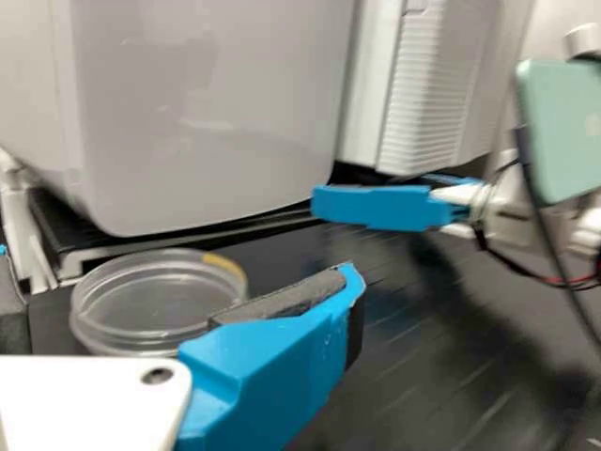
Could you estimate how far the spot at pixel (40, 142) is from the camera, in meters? I'd say 0.352 m.
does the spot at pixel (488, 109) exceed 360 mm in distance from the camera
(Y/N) Y.
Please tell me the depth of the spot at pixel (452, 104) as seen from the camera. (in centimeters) Its depth is about 51.8 cm.
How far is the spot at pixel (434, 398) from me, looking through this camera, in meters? Its depth is about 0.220 m.
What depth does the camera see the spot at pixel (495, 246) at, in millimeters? About 312 mm.
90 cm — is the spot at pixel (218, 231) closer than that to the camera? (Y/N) Y.
